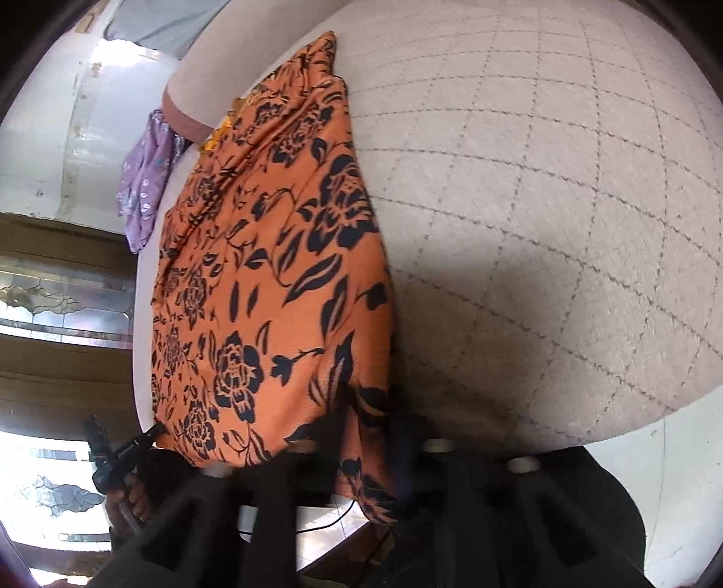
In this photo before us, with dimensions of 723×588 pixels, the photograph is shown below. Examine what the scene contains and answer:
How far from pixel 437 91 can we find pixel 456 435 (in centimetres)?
19.5

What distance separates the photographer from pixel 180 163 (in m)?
0.58

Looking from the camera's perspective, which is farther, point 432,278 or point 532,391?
point 432,278

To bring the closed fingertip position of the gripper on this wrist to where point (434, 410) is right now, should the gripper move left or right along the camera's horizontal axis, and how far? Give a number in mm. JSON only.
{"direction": "right", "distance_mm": 29}

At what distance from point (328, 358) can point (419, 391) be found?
0.05 m

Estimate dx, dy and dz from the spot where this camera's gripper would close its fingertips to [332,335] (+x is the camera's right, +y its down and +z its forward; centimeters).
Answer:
(-1.8, -2.7, 1.1)

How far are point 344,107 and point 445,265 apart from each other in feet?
0.54

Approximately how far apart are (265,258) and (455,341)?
147mm

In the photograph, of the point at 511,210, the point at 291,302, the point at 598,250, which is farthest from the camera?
the point at 291,302

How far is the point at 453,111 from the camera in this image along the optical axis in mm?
121

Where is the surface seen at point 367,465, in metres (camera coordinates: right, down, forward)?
(0.001, 0.061, 0.104)

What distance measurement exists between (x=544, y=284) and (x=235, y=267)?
22.7 cm

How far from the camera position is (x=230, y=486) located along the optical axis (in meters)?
0.06

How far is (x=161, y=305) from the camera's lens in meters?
0.38

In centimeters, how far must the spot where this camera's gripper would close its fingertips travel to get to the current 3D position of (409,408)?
2.1

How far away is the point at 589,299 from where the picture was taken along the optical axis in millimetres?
80

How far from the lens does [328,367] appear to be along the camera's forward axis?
0.13 metres

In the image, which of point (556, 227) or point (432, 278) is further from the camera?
point (432, 278)

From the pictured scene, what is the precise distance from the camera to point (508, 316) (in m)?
0.10

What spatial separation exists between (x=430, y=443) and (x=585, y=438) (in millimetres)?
65

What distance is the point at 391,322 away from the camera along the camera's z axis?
124 millimetres

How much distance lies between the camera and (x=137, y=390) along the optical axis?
0.60 meters

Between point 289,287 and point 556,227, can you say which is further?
point 289,287

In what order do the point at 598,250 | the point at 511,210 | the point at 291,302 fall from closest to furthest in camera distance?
the point at 598,250, the point at 511,210, the point at 291,302

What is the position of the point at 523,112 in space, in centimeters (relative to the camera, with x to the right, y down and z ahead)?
(8.1, -10.5, 9.6)

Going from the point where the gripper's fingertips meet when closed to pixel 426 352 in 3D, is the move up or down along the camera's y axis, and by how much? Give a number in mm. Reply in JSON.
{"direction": "up", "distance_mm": 21}

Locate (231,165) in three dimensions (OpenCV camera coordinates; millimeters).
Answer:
(-159, -179, 266)
